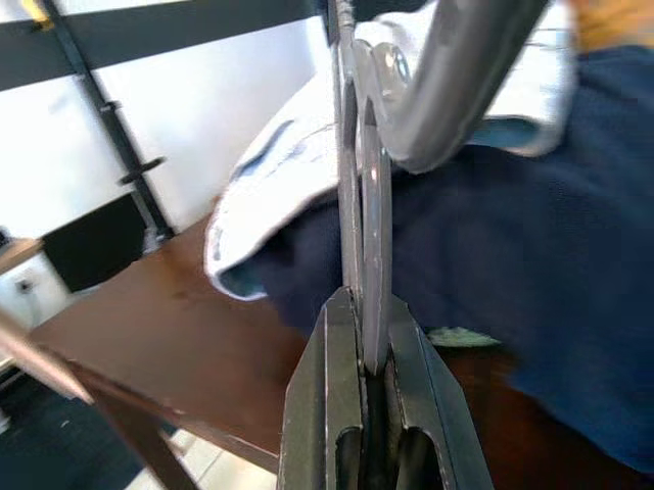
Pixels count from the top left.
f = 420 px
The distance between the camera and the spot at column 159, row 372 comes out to 15 inches.
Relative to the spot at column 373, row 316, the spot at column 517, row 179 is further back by 5 inches.
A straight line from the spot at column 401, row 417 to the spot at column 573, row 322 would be 6 inches long.
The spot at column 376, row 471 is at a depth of 3 inches.
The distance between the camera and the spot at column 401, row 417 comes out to 3 inches.
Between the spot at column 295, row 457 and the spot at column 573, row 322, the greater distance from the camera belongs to the spot at column 573, row 322.
